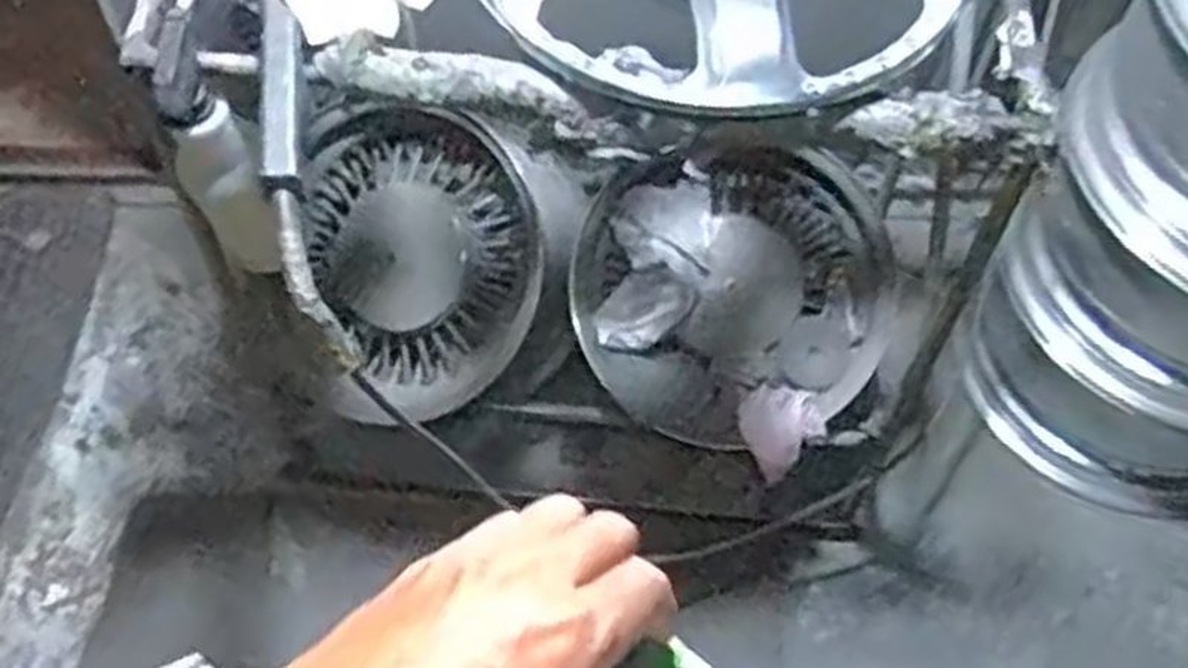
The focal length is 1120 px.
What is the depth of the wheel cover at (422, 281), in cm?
130.1
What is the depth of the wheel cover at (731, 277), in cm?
131.1
